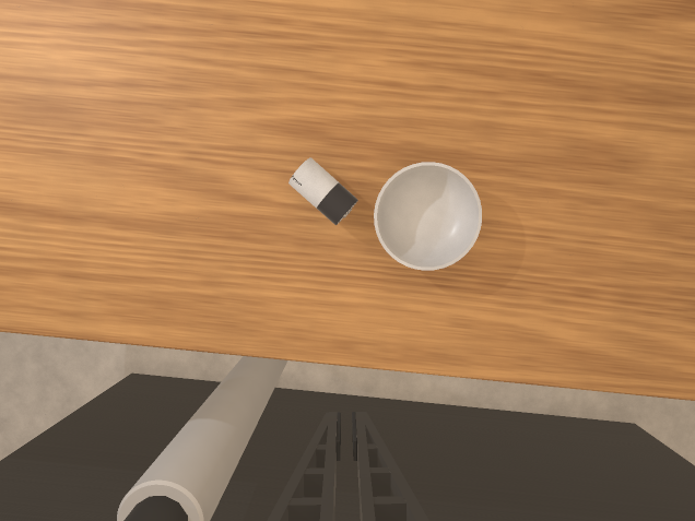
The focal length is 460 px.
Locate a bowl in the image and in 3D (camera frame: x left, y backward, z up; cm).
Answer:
(427, 215), at (-7.9, -46.0, 4.4)

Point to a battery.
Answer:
(322,191)

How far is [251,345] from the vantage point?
0.48 metres

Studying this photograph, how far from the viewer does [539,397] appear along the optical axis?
131.7 centimetres

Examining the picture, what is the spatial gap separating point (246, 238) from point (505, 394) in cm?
109.0

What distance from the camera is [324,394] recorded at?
1.30 meters

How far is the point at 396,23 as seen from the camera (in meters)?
0.45

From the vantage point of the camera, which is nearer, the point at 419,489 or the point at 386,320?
the point at 386,320

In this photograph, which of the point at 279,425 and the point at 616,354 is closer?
the point at 616,354

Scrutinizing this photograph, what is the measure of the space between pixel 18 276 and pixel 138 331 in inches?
5.28

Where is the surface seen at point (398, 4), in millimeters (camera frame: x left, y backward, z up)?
(-49, -449, 247)

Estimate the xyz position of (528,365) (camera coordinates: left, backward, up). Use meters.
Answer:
(-0.185, -0.474, -0.107)

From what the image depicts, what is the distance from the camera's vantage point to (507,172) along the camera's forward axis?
0.46 m

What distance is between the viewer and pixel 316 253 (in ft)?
1.54

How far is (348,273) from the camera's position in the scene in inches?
18.49

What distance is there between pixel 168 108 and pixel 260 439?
30.25 inches

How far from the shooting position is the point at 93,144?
1.520 feet

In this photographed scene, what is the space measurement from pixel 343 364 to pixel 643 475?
91.7 cm
